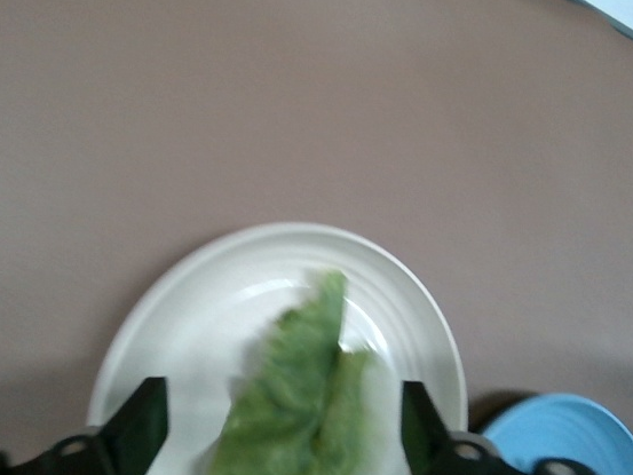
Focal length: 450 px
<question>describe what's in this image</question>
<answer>Two black gripper fingers are over a white plate holding a green leafy piece that looks like lettuce, on a plain brownish surface with part of a round blue object at the lower right.</answer>
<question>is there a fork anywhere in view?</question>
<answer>No, there's no fork in view.</answer>
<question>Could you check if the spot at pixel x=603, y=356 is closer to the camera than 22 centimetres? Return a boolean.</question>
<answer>False</answer>
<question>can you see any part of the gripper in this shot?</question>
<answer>Yes, two black gripper fingers show along the bottom edge.</answer>
